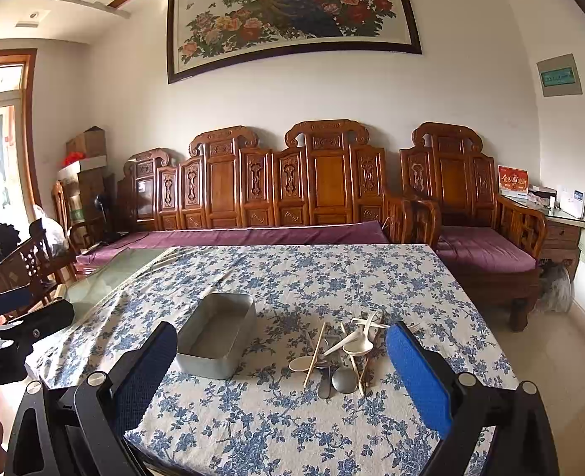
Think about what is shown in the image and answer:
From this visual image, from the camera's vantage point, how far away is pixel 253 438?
281 millimetres

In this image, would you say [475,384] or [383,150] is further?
[383,150]

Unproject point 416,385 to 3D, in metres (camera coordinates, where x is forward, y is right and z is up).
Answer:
(0.081, 0.050, -0.057)

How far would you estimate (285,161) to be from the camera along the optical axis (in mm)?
1588

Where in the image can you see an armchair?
(468, 221)

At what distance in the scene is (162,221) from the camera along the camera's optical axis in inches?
70.84

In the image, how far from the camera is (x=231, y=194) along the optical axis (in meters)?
1.67

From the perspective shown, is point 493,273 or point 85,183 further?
point 85,183

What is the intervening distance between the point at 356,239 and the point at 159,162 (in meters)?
1.54

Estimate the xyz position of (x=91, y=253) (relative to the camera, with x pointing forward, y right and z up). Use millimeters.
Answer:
(1385, -1389, -88)

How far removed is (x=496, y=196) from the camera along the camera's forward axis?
1289 mm

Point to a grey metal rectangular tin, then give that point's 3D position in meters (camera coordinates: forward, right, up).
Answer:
(216, 334), at (0.515, -0.164, -0.208)

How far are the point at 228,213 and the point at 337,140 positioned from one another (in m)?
0.86

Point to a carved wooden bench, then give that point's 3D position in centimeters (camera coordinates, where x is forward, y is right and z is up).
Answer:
[266,196], at (163.0, -16.4, 26.2)

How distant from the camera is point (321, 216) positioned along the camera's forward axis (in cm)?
157.8

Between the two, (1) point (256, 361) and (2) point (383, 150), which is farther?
(2) point (383, 150)

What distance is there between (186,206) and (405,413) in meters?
1.80

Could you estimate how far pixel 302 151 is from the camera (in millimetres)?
1556

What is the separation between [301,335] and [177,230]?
151.0 centimetres

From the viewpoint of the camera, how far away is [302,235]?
1388 mm
